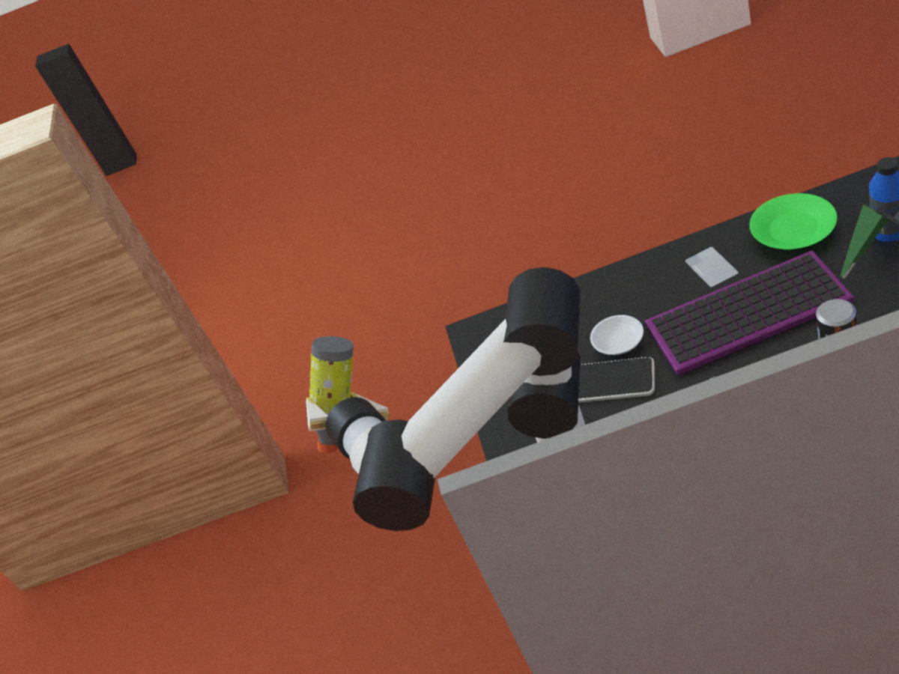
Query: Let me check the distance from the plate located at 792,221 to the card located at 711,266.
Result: 0.17 m
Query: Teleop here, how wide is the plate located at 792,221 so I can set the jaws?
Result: 0.14 m
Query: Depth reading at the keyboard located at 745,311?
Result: 1.73 m
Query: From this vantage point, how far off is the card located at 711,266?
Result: 1.85 m
